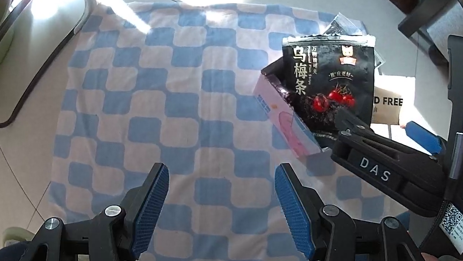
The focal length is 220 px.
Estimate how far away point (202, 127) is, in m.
0.362
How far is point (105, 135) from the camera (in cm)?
35.4
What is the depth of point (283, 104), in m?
0.292
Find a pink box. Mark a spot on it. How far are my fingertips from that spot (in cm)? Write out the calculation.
Where the fingertips would meet: pixel (220, 168), depth ~ 13.1 cm
Pink box: pixel (299, 138), depth ~ 30.0 cm
Ahead = object depth - fingertip depth = 30.0 - 13.1 = 16.9 cm
Right of the fingertips ~ 11.1 cm
Down from the fingertips ~ 0.5 cm
Distance = sqrt(ahead**2 + right**2 + down**2) = sqrt(16.9**2 + 11.1**2 + 0.5**2) = 20.2 cm
